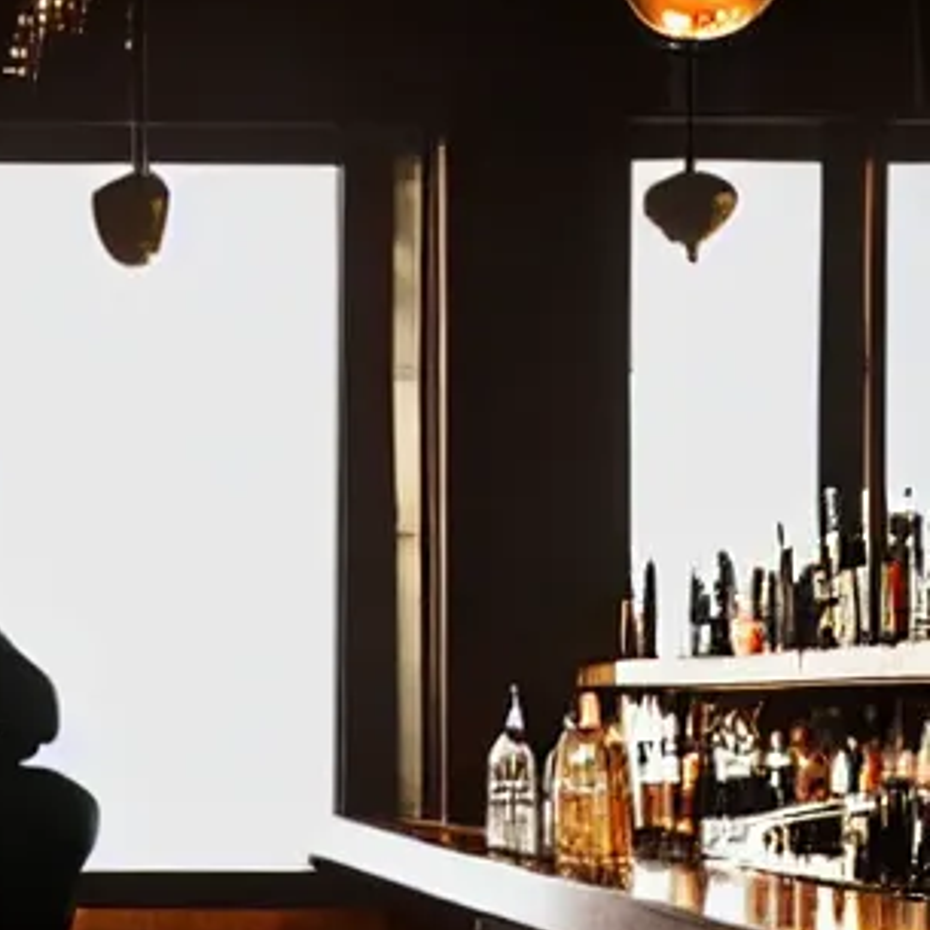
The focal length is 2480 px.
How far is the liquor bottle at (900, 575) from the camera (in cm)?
351.2
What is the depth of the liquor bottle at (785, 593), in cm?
394.5
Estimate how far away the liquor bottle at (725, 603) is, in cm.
420.7
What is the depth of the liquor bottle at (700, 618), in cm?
428.5
